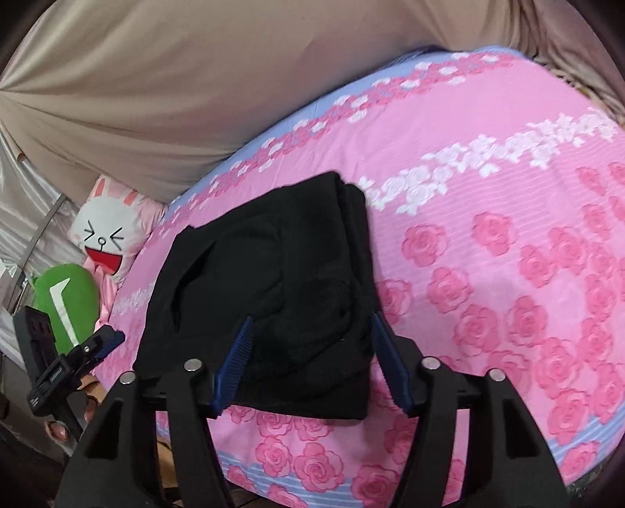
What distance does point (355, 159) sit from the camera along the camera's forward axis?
0.976 feet

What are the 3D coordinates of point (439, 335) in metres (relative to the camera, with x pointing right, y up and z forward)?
(0.082, -0.052, 0.133)

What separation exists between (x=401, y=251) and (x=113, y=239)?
3.077 feet

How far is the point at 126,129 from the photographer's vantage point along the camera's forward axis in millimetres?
470

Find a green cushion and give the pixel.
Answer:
(68,297)

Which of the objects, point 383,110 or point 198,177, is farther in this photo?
point 198,177

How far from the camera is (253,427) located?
155 mm

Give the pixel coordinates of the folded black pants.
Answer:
(274,281)

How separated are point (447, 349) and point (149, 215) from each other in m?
0.97

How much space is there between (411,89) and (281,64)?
27.5 cm

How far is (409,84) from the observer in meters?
0.34

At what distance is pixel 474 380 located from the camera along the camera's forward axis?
6.5cm

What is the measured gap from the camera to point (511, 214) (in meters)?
0.15

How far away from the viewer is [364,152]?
0.30 metres

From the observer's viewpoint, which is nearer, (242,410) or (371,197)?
(242,410)

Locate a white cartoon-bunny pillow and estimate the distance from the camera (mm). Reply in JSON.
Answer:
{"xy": [108, 235], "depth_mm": 650}

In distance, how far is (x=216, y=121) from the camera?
516 millimetres

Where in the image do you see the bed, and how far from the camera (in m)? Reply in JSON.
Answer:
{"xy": [508, 164], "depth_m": 0.166}

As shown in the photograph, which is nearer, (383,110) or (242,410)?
(242,410)

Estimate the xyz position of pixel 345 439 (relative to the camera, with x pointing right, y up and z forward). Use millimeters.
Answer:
(22, -118, 120)

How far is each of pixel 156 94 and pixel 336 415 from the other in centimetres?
68.3
